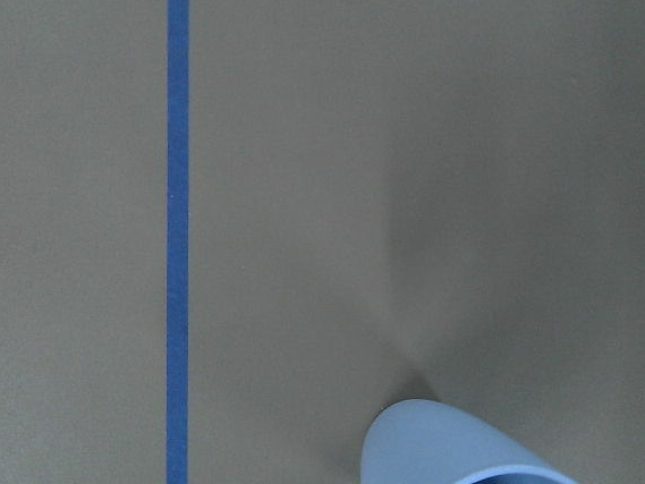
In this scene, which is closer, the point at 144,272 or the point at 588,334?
the point at 144,272

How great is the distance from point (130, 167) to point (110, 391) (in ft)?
0.349

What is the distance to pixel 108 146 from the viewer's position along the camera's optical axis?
24.9 cm

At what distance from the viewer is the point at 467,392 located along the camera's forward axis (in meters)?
0.272

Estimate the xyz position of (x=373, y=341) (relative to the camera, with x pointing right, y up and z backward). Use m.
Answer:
(0.026, -0.050, -0.266)

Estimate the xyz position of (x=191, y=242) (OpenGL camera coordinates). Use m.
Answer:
(-0.063, 0.000, -0.254)

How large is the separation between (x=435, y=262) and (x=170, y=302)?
0.434 feet

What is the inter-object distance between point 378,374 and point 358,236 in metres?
0.071

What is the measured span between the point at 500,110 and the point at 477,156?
27mm

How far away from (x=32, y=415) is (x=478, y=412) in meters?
0.218

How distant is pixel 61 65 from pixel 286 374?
18.0 cm

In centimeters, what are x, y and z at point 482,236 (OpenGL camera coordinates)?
(8.3, 0.3, -27.1)

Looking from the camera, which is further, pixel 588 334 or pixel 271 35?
pixel 588 334

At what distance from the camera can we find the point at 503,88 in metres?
0.271

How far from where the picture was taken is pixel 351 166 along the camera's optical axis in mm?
263

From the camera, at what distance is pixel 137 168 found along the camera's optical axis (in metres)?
0.251

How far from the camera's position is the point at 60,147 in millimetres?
247

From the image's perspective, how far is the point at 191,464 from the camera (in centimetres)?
25.8

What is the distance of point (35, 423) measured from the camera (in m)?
0.250

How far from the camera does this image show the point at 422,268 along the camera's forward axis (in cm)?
26.7
